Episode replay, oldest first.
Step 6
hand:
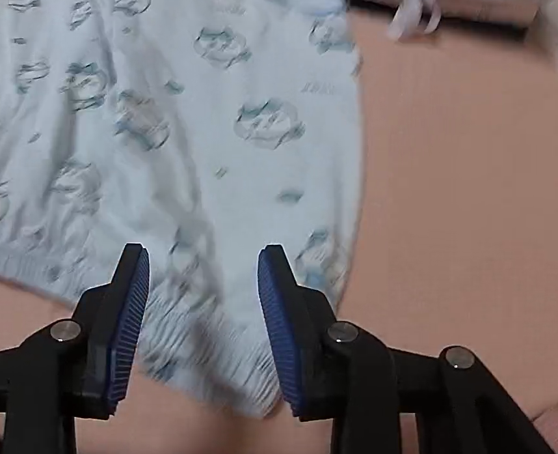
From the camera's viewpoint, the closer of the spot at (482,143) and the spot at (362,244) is the spot at (362,244).
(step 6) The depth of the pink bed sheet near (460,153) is 7.4 inches.
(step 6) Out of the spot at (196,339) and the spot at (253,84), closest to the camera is the spot at (196,339).
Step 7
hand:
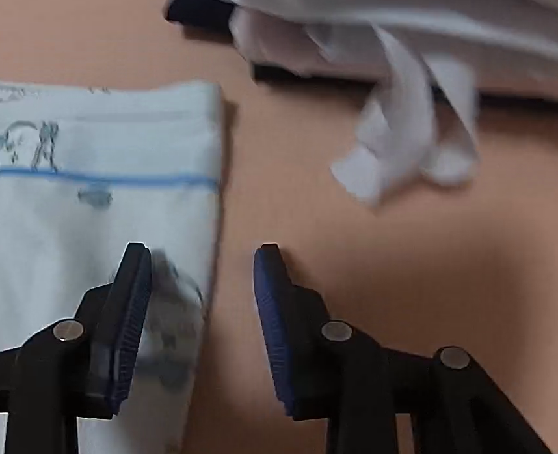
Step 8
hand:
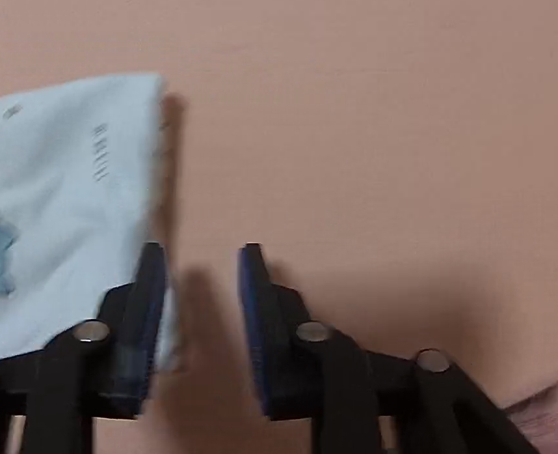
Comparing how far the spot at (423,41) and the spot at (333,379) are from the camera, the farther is the spot at (423,41).
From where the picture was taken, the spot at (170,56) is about 6.8 inches away.
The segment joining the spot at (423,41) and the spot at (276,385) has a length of 7.0 inches.
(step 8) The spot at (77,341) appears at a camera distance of 2.9 inches.
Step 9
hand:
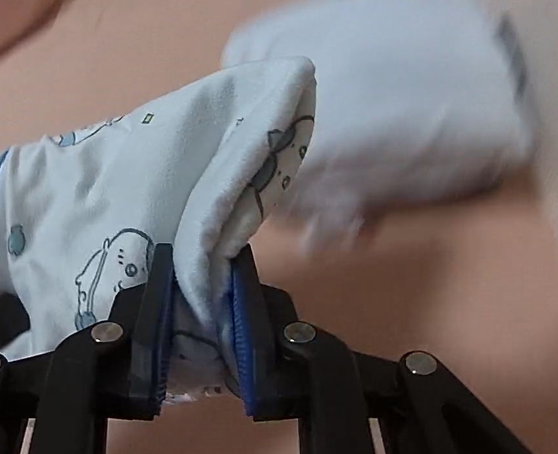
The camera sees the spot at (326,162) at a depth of 8.9 inches.
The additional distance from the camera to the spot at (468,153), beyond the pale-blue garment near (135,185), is 3.0 inches.
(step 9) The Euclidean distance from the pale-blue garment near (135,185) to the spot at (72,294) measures 1.8 inches.
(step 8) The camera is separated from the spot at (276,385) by 3.0 inches.
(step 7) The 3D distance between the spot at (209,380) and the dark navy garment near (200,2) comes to 4.5 inches.
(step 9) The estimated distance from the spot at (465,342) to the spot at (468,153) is 4.5 inches.
